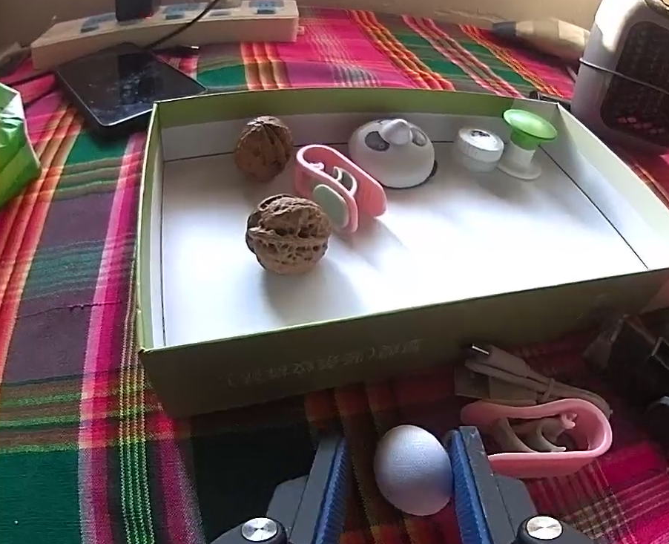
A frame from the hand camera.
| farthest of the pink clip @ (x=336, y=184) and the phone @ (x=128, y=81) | the phone |
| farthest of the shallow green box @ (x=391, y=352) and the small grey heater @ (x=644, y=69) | the small grey heater |
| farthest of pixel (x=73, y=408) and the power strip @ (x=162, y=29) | the power strip @ (x=162, y=29) |
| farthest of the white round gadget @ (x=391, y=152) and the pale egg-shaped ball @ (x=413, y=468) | the white round gadget |
